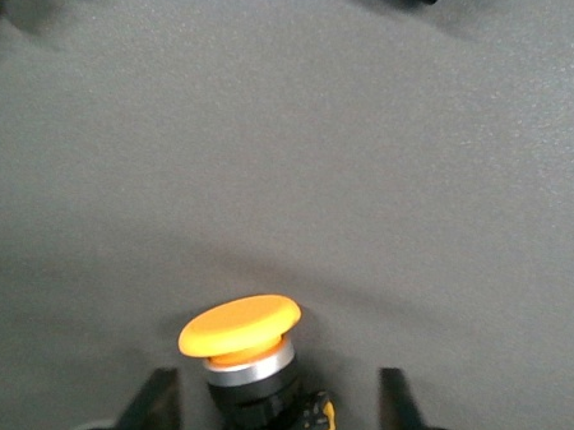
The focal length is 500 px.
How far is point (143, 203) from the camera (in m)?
0.176
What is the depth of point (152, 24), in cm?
17.2
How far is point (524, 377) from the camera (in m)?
0.176
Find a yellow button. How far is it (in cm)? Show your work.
Pixel: (248, 326)
Opposite edges: (178, 346), (299, 316)
Span in the image = √((299 − 178)² + (346 − 316)²) = 125 px
Real span ≈ 3.8 cm
Depth = focal length × real span / span in the image = 500 × 3.8 / 125 = 15.2 cm
